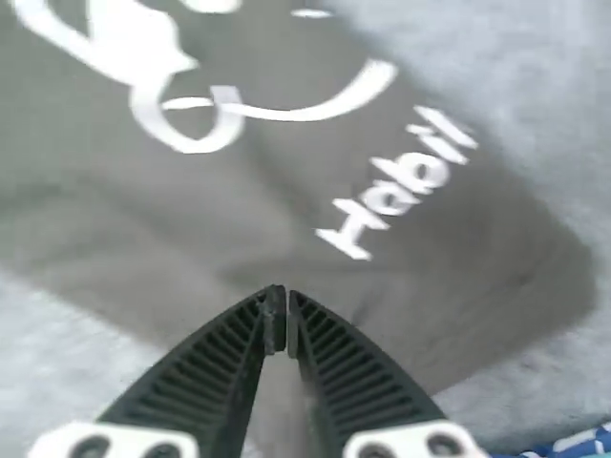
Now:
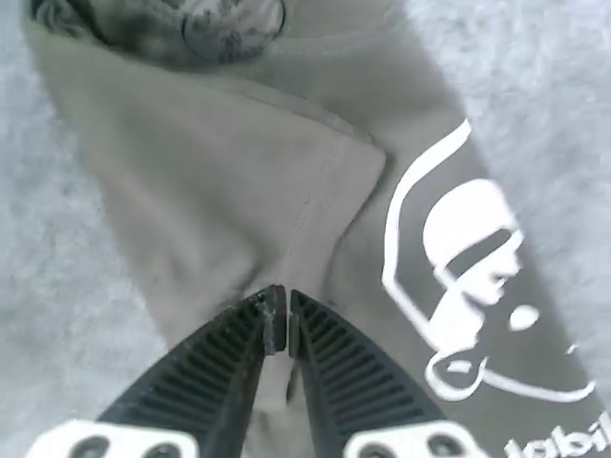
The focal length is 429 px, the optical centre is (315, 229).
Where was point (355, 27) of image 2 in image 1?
out of view
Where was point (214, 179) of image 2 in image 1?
out of view
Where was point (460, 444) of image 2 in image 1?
on the gripper
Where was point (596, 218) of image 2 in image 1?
out of view
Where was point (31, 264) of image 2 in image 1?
out of view
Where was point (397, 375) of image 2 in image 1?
on the gripper
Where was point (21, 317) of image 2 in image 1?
out of view
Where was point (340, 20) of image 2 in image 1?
out of view
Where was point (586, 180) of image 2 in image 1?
out of view
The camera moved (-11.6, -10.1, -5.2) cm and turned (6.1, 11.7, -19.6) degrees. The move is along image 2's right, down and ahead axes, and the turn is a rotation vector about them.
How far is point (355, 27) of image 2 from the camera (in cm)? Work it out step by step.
Match in image 1: out of view, so can't triangulate
Depth by eye ~ 14.6 cm
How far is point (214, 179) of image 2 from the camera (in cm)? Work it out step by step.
Match in image 1: out of view, so can't triangulate
Depth by eye ~ 15.0 cm
